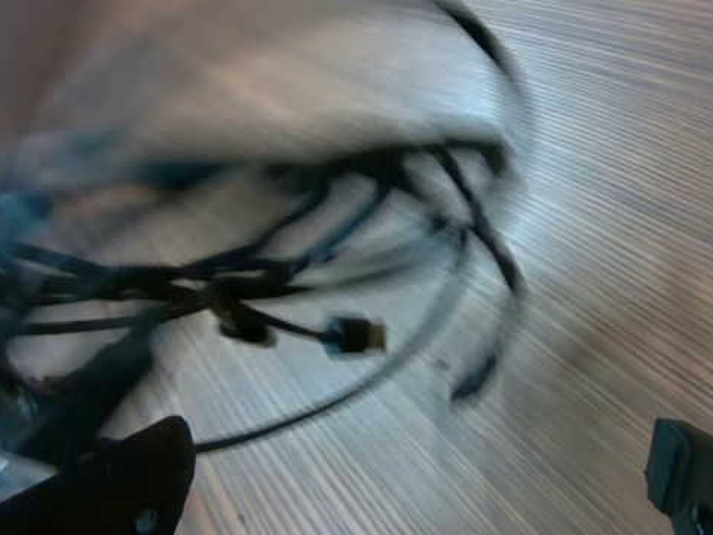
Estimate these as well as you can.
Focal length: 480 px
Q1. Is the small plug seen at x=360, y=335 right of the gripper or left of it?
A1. Left.

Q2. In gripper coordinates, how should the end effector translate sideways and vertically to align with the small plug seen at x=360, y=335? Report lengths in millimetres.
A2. Left: 39 millimetres, down: 75 millimetres.

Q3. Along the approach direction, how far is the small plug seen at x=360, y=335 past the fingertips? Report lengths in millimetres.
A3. 156 millimetres.

